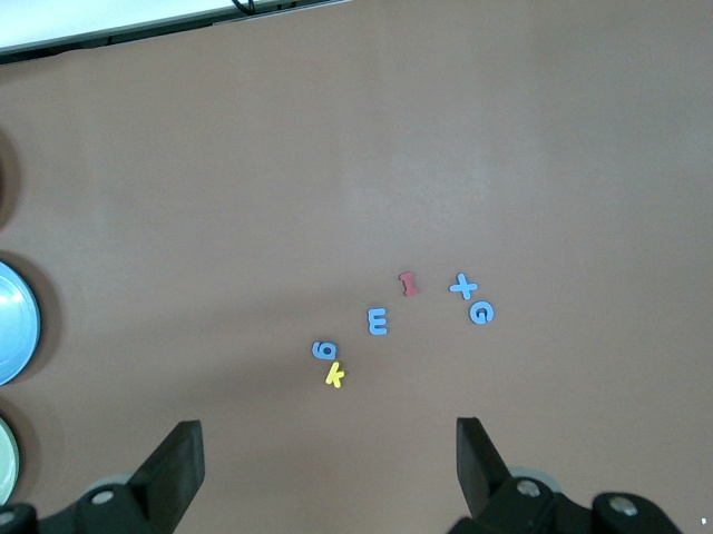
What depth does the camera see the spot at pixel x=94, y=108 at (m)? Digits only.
0.594
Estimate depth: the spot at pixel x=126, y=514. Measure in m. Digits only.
0.096
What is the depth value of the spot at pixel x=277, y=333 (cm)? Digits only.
61.1
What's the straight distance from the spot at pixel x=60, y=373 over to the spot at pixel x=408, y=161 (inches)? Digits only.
23.1
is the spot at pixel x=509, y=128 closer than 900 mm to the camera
Yep
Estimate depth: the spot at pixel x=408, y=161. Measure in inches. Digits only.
23.2
